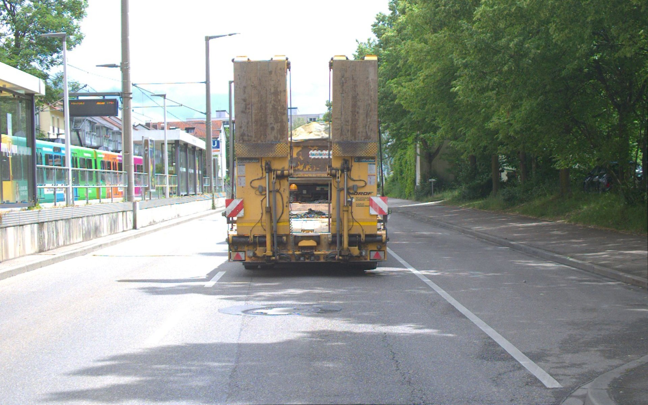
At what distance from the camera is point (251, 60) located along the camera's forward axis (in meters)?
17.7

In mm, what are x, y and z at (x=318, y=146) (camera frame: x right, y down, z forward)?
(-75, -1287, 28961)

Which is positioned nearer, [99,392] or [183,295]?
[99,392]

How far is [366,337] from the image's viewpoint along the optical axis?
1164 centimetres

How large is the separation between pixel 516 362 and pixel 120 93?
26.9m

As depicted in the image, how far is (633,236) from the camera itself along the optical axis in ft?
89.1

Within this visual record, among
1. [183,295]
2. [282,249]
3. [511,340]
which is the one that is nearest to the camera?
[511,340]

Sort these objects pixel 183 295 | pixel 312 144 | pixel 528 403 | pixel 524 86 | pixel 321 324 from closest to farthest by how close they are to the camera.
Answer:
1. pixel 528 403
2. pixel 321 324
3. pixel 183 295
4. pixel 524 86
5. pixel 312 144

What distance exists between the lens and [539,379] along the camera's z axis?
9120 mm

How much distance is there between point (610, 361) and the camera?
389 inches

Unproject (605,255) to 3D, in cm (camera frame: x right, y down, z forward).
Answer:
(542, 108, 2207)

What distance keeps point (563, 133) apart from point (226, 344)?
24478mm

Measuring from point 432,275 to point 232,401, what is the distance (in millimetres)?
11083

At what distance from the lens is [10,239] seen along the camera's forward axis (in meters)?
20.1

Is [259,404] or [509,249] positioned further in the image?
[509,249]

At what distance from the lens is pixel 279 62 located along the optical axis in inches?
694

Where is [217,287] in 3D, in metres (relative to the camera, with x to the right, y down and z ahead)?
(-1.54, 1.30, 17.04)

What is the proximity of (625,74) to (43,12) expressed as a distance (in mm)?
44282

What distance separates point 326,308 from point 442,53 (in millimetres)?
27298

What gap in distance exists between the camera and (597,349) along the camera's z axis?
10.6m

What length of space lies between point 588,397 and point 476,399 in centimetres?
80

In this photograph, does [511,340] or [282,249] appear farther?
[282,249]

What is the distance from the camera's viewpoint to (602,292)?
1614 centimetres
